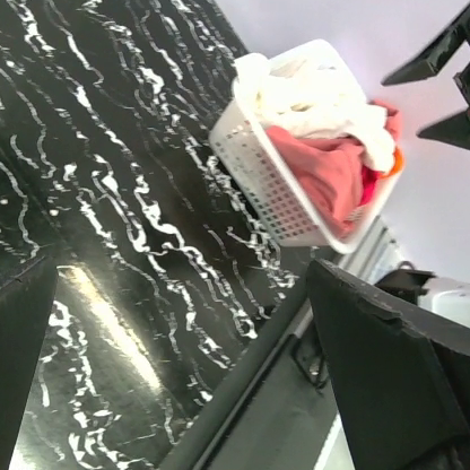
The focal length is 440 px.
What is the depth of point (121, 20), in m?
0.605
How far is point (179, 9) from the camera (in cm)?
69.8
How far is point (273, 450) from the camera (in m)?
0.495
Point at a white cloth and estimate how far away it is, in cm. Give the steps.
Location: (310, 103)
Edges: (237, 73), (388, 133)
Size in the image = √((388 - 237)² + (133 - 73)²) = 162 px
True size ≈ 20.7 cm
Depth = focal length · true size / size in the image = 440 · 20.7 / 162 = 56.2 cm
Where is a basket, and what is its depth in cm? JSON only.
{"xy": [242, 144], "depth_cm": 56.6}
